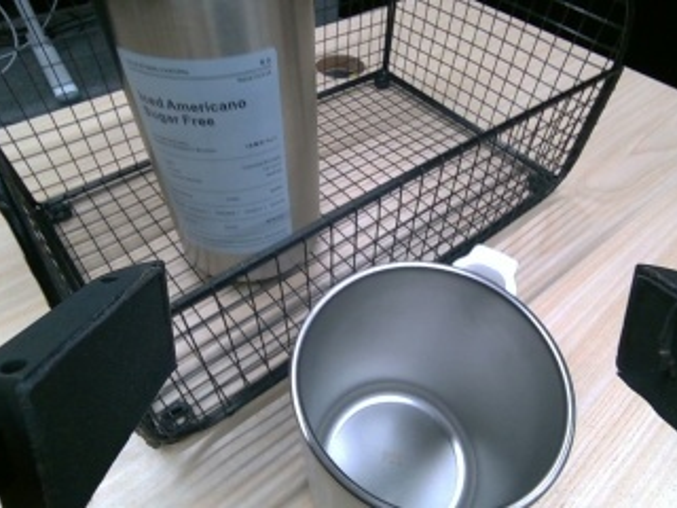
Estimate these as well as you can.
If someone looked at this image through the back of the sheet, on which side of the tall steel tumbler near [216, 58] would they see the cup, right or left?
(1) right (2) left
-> (2) left
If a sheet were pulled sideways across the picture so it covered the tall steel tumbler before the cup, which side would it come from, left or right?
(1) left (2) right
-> (1) left
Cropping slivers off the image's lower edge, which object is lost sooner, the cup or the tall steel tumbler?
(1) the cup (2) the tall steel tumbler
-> (1) the cup
